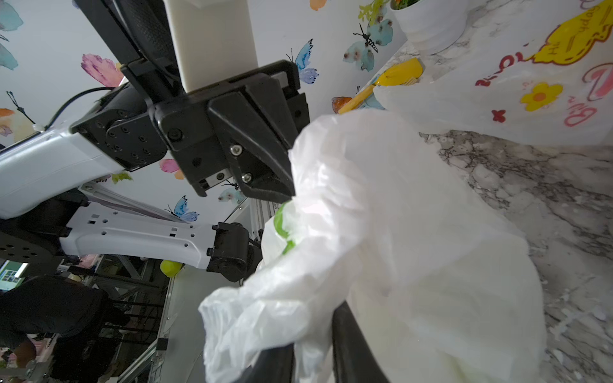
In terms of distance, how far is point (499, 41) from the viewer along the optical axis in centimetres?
31.0

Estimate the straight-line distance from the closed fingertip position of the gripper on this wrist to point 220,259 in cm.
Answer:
33.0

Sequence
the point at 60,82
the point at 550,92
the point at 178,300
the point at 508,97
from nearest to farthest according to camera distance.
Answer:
the point at 550,92 < the point at 508,97 < the point at 60,82 < the point at 178,300

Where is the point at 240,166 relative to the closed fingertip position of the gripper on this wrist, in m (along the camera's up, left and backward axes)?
(0.064, 0.041, -0.032)

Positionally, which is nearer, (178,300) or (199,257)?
(199,257)

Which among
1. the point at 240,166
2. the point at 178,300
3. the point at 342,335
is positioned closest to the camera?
the point at 342,335

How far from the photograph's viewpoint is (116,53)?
0.504ft

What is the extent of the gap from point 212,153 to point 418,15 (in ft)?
1.488

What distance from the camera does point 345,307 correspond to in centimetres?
7.7

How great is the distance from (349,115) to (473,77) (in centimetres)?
32.4

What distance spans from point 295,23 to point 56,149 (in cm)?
50.5

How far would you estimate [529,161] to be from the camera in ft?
0.869

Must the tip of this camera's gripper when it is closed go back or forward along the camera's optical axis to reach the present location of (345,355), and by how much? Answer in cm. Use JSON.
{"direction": "back", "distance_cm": 3.0}

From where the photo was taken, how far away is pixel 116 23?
0.143m

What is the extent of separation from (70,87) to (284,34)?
480 millimetres

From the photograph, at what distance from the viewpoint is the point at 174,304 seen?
72.2 centimetres

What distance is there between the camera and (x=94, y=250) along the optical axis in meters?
0.305

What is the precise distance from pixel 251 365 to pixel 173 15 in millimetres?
149

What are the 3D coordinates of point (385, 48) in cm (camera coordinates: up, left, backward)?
(36.1, -21.3, -58.7)

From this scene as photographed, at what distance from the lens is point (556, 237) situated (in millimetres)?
222

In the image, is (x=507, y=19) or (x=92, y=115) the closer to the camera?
(x=92, y=115)

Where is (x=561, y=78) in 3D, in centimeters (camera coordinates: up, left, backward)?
(11.2, -27.2, -22.9)

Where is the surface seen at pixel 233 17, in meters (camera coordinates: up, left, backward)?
(0.093, 0.043, -0.124)

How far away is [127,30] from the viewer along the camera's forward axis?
143 millimetres

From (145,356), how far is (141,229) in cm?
57.0

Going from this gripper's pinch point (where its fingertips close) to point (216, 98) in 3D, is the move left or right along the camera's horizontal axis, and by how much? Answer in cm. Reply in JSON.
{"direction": "left", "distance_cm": 4.8}

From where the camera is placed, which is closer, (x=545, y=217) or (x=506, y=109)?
(x=545, y=217)
